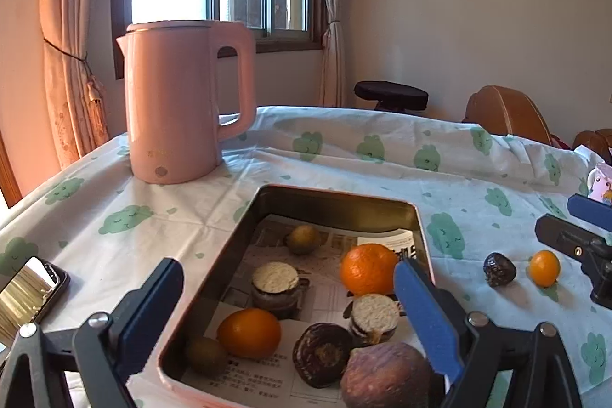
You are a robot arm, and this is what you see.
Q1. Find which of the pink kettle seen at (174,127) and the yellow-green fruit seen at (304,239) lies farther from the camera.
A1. pink kettle

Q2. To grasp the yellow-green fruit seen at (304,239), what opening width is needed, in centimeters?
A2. 3.0

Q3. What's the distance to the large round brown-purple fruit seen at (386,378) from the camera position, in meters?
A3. 0.106

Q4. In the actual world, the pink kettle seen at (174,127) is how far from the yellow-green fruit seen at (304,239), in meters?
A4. 0.221

